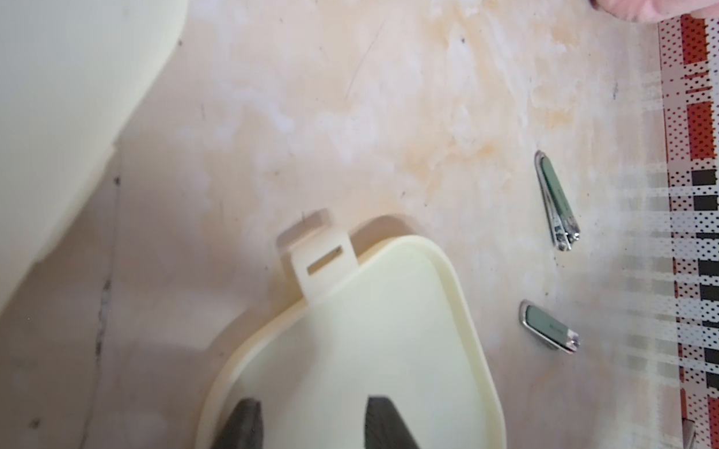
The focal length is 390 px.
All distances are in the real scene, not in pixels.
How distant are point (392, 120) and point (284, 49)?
4.9cm

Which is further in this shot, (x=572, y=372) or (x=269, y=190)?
(x=572, y=372)

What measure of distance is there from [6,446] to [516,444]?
21.1cm

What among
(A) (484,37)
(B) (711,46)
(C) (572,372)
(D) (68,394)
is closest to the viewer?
(D) (68,394)

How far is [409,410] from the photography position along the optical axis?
5.74 inches

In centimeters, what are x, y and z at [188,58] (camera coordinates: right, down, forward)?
(-4.1, -3.7, 8.5)

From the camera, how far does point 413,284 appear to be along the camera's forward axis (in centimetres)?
14.6

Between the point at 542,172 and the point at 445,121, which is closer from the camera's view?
the point at 445,121

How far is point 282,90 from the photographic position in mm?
105

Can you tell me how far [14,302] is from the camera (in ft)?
0.21

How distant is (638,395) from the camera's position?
0.38m

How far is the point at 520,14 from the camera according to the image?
217 millimetres

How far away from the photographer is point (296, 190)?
0.11 m

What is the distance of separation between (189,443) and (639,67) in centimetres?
49.2

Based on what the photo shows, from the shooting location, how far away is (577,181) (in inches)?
10.97

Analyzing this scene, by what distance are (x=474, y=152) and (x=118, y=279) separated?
151 mm

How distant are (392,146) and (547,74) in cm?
15.5

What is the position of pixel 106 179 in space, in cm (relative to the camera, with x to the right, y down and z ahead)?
(-5.3, -0.9, 7.4)

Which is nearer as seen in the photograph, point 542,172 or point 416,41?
point 416,41

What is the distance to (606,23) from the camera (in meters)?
0.33

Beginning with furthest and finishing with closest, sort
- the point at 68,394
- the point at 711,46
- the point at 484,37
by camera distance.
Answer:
the point at 711,46 > the point at 484,37 > the point at 68,394

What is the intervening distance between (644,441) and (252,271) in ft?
1.44

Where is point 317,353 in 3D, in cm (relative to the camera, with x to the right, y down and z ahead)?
(-1.3, 3.5, 11.4)
